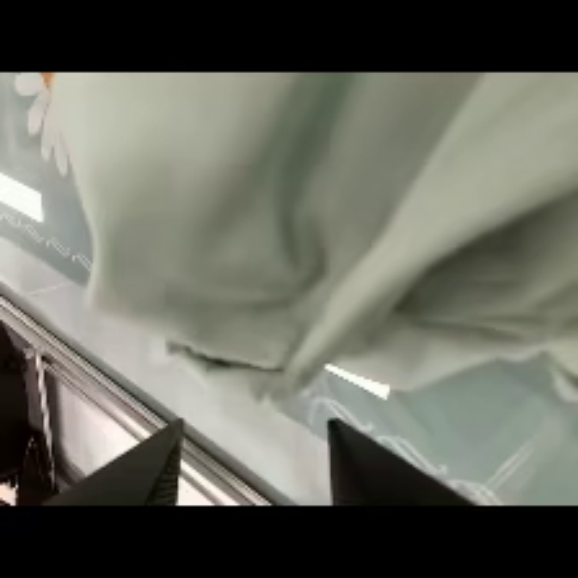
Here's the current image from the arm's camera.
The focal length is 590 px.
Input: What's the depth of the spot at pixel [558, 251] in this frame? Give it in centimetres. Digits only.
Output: 18.5
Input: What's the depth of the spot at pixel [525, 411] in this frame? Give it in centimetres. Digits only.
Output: 21.2
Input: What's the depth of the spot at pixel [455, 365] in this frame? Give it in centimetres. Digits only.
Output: 22.4
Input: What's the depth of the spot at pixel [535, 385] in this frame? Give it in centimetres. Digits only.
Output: 20.6
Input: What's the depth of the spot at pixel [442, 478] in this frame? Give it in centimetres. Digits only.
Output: 24.8
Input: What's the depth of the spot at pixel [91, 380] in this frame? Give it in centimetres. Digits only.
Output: 47.4
